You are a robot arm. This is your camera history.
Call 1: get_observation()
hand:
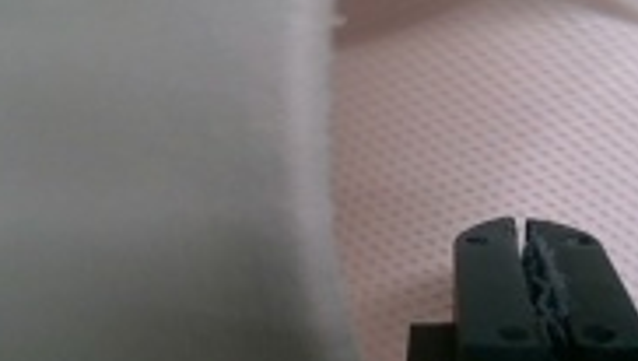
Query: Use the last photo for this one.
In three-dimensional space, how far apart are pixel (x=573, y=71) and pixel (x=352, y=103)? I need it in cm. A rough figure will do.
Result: 4
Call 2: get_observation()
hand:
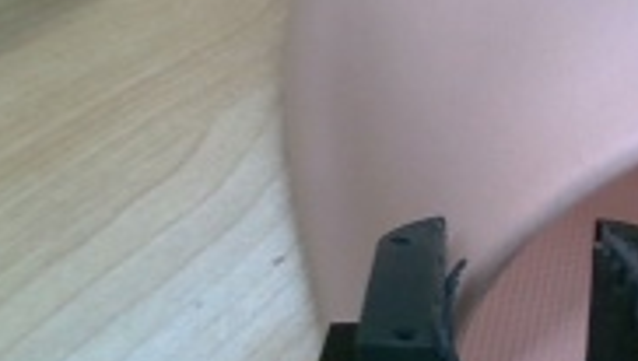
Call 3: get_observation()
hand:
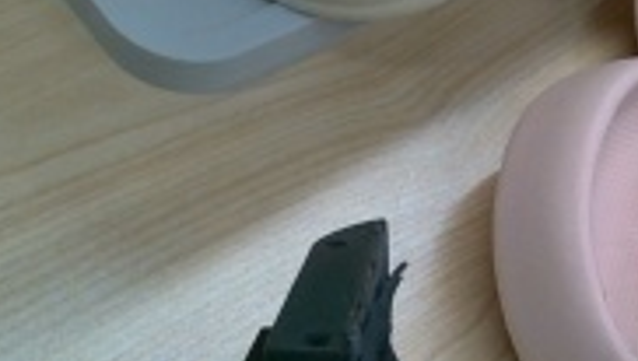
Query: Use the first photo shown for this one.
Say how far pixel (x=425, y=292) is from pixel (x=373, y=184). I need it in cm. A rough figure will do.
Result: 2
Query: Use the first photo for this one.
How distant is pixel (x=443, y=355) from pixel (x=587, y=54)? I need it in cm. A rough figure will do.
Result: 8
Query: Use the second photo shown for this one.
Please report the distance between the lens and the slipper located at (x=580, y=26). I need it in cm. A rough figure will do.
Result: 12
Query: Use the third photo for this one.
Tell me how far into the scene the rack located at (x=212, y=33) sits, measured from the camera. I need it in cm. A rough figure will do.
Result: 19
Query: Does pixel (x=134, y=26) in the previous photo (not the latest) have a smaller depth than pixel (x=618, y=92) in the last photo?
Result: No
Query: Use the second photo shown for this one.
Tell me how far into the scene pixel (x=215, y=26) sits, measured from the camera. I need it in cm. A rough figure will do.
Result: 20
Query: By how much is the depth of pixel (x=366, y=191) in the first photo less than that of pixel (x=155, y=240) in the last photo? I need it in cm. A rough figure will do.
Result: 4
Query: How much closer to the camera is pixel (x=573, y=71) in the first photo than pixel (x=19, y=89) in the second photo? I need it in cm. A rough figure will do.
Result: 5
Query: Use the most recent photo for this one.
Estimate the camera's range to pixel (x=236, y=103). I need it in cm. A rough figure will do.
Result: 20
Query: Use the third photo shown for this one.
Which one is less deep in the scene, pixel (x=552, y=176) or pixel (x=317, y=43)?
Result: pixel (x=552, y=176)
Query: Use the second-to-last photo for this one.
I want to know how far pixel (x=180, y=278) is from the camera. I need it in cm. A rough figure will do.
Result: 17
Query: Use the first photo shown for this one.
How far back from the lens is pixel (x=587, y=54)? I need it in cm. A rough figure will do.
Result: 14
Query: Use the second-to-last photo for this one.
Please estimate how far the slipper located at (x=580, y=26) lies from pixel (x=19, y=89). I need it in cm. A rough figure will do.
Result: 13
